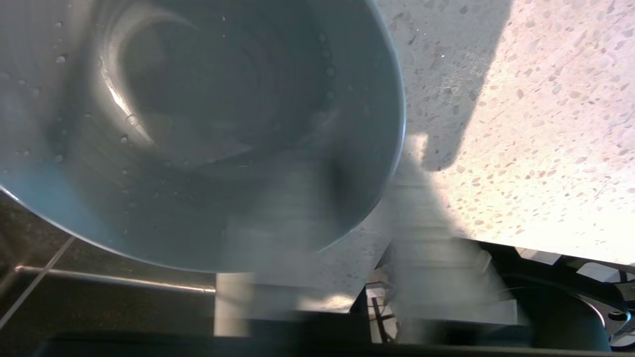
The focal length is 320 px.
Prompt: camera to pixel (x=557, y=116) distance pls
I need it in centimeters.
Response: 13.3 centimeters.

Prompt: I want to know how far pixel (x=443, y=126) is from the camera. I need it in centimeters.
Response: 13.9 centimeters.

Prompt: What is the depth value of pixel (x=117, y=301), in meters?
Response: 0.575 meters.

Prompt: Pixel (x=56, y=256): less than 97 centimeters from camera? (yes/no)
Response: Yes.

